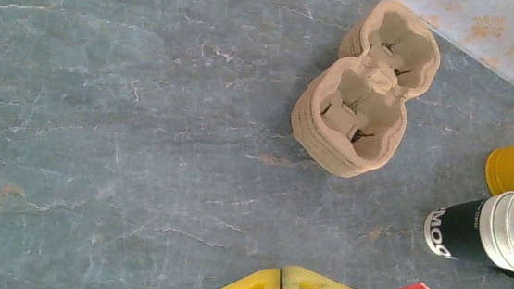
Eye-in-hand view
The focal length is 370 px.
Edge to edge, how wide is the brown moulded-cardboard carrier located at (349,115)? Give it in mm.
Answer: 100
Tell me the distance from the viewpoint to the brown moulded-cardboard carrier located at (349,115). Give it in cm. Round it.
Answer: 41
